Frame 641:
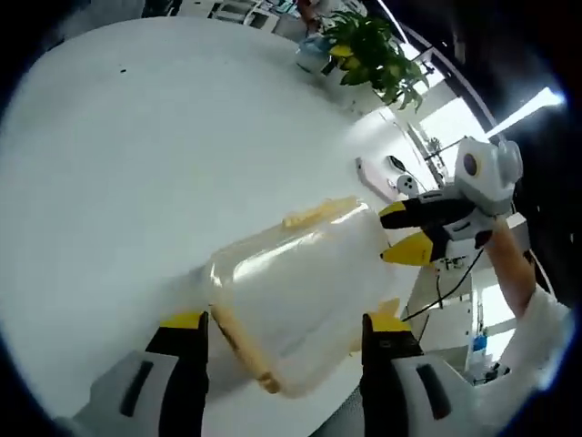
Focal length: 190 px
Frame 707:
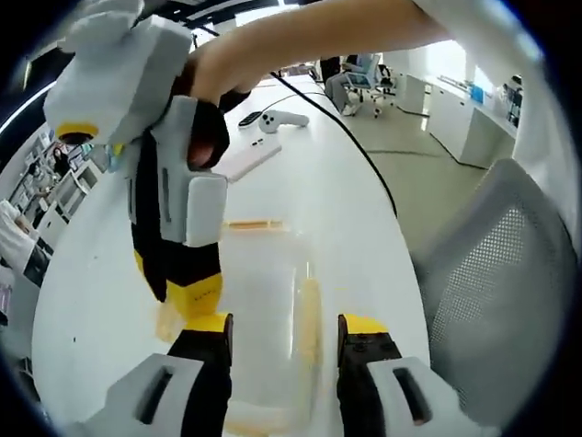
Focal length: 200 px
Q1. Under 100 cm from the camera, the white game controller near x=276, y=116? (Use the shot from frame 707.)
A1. Yes

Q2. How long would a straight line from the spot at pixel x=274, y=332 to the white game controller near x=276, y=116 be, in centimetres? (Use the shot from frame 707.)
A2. 47.1 cm

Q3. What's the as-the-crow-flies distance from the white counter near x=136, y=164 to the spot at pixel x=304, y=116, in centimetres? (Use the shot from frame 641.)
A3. 31.3 cm

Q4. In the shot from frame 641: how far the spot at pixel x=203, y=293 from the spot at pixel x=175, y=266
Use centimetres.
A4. 3.2 cm

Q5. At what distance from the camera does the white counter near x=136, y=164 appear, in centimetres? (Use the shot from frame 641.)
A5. 14.2 cm

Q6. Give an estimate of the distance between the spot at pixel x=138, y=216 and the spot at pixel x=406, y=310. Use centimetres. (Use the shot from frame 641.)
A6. 226.6 cm

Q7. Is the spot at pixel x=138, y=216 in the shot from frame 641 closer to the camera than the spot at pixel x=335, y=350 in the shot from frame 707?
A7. Yes

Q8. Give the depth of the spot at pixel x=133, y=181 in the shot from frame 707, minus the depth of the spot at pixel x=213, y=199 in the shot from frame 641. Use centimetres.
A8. -8.4 cm

